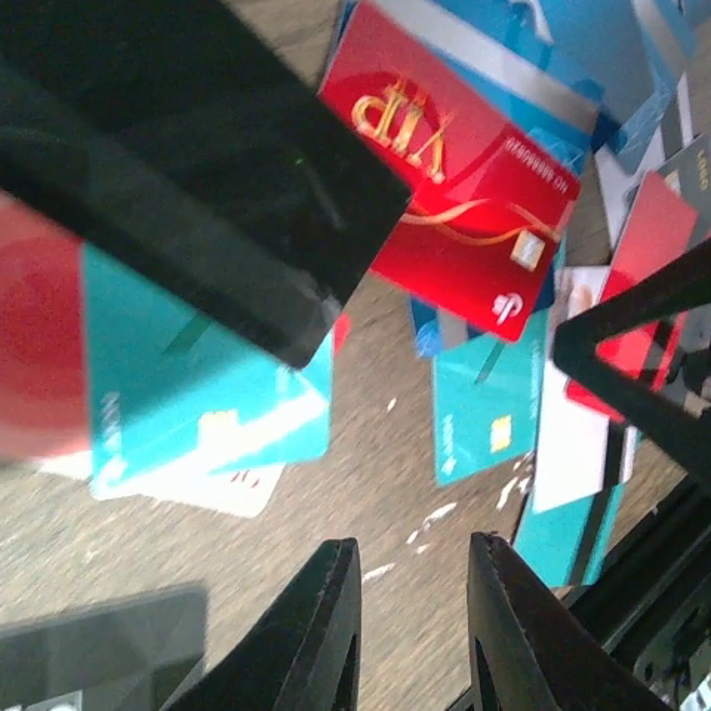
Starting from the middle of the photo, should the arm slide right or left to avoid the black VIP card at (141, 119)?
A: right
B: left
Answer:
A
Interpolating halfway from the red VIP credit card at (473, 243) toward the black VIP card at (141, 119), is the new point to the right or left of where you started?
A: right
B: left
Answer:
B
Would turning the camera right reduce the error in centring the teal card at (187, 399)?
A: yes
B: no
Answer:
B
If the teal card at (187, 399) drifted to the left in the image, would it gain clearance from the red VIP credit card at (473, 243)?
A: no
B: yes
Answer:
B
